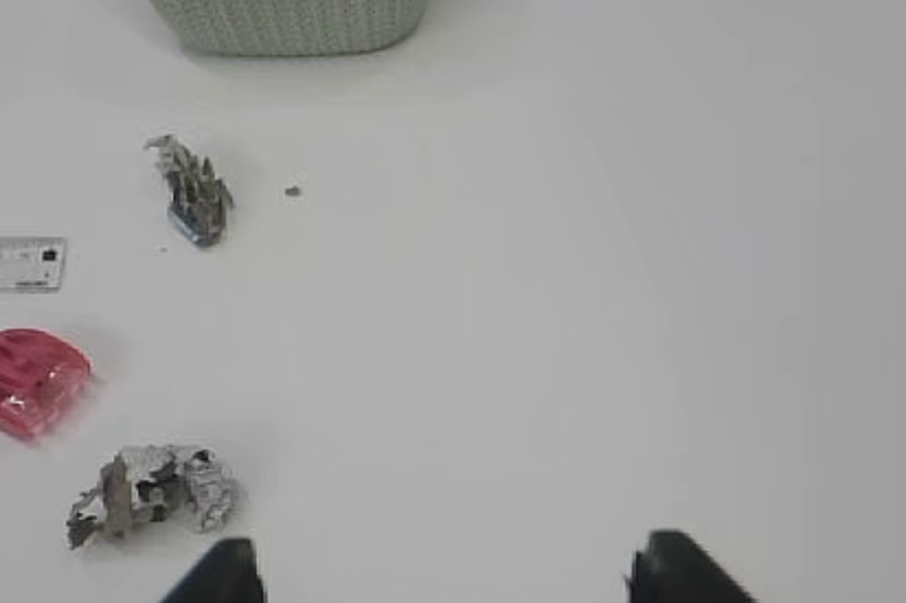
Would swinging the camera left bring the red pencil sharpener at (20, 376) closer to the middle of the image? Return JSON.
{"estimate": "yes"}
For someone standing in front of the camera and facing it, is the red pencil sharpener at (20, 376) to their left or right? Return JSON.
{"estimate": "right"}
